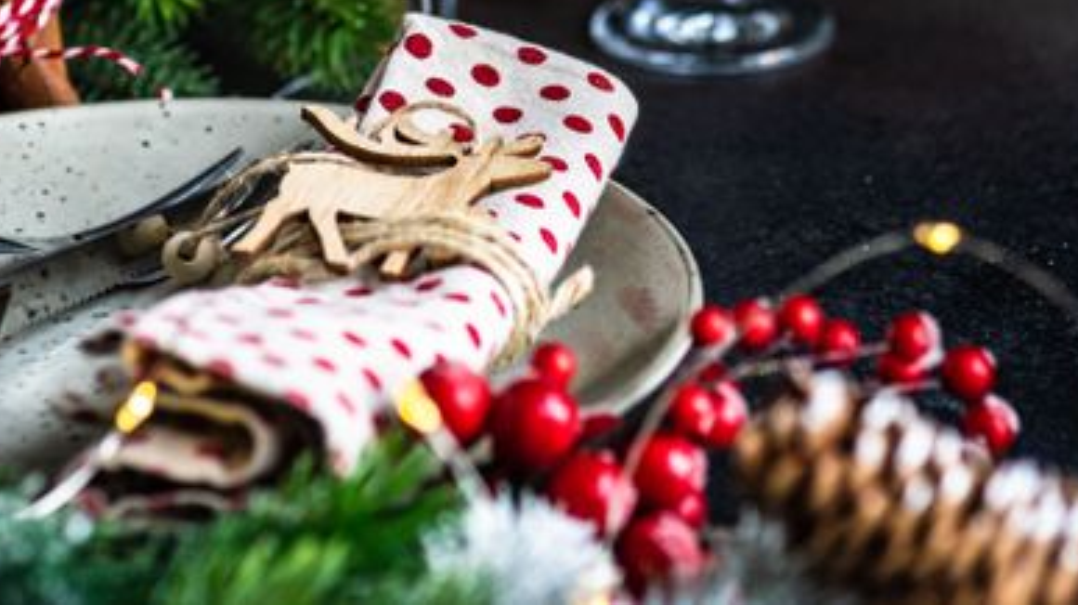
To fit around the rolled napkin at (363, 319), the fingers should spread 5 centimeters.
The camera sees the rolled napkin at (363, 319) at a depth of 63 centimeters.
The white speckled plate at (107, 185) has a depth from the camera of 73 centimeters.
